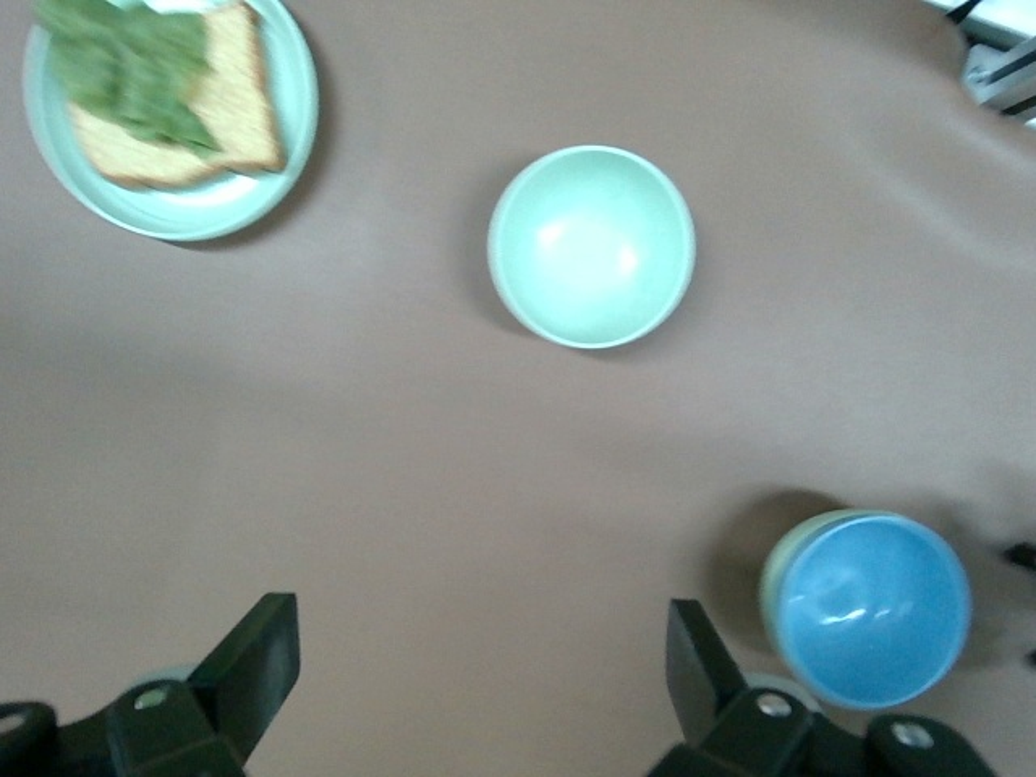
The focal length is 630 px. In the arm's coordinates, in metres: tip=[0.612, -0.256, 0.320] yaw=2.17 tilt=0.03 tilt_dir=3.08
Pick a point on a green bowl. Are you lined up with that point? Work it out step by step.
Green bowl: pixel (774, 570)
Going straight down, the gripper lands at: (502, 450)
Gap right in the picture ≈ 0.194 m
Gap up in the picture ≈ -0.085 m
Picture right, in the arm's axes = (cos(yaw), sin(yaw)) = (cos(2.17), sin(2.17)) = (-0.564, 0.826)
Picture up, in the arm's axes = (-sin(yaw), cos(yaw)) = (-0.826, -0.564)
Move = gap right × picture right + gap up × picture up = 0.194 × (-0.564, 0.826) + (-0.085) × (-0.826, -0.564) = (-0.039, 0.208) m
Goal = tip + move = (0.612, -0.256) + (-0.039, 0.208) = (0.573, -0.048) m
Length of the move = √((-0.039)² + 0.208²) = 0.212 m
Lined up (within 0.02 m)? 0.212 ≥ 0.02, so no
